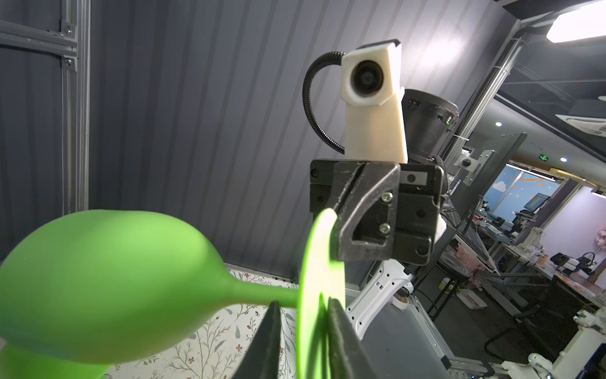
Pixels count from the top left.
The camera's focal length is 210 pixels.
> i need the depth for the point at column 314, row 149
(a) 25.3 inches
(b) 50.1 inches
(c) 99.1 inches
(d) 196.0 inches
a
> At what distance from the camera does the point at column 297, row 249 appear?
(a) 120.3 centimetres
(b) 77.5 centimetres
b
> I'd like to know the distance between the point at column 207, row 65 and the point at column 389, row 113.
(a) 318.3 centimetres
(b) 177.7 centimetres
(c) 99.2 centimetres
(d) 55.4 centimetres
d
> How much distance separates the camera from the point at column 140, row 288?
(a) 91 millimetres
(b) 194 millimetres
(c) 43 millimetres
a
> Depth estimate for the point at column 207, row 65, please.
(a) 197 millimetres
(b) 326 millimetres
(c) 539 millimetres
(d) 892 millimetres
c
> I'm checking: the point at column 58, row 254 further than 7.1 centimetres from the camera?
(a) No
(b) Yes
b
